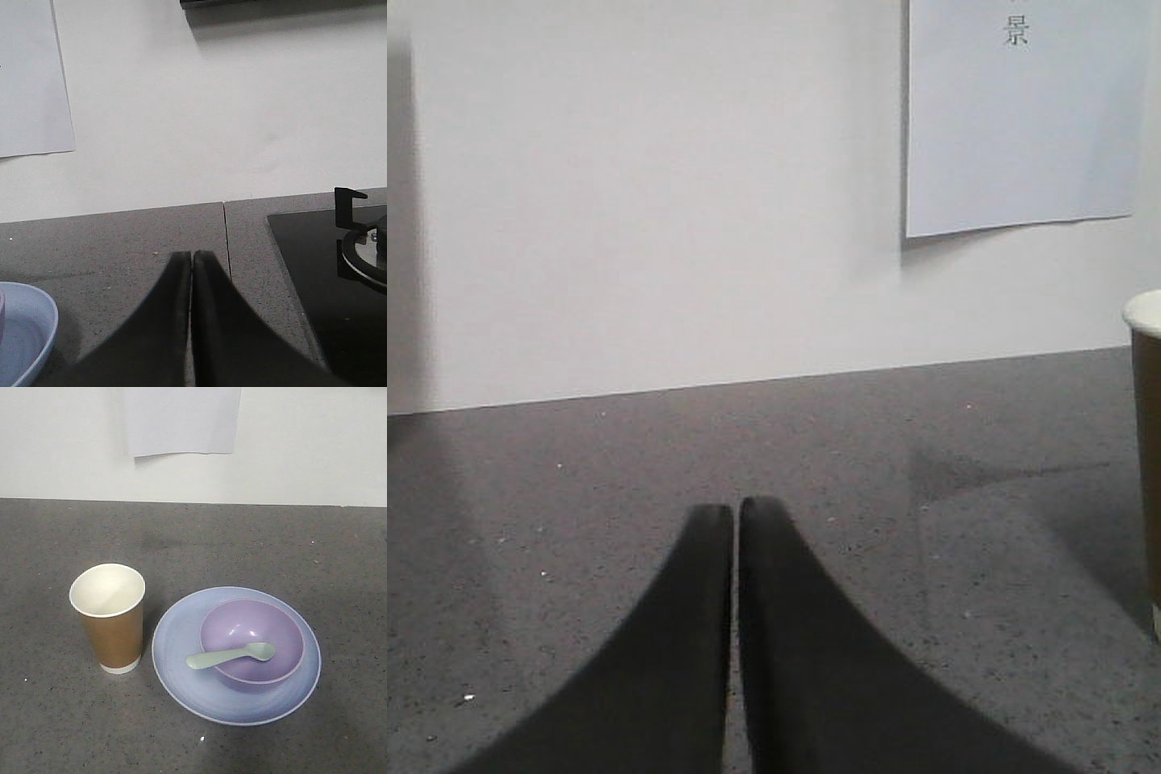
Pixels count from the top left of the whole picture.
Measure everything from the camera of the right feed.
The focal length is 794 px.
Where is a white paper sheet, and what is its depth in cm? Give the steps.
Location: (1021, 113)
Opposite edges: (902, 121), (1139, 121)
Apparent size = 1139 - 902 = 237 px
Actual size ≈ 18.5 cm
Distance from the camera = focal length × actual size / apparent size = 794 × 18.5 / 237 = 62.0 cm
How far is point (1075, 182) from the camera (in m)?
0.64
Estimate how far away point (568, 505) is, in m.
0.48
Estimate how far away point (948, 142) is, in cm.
63.6
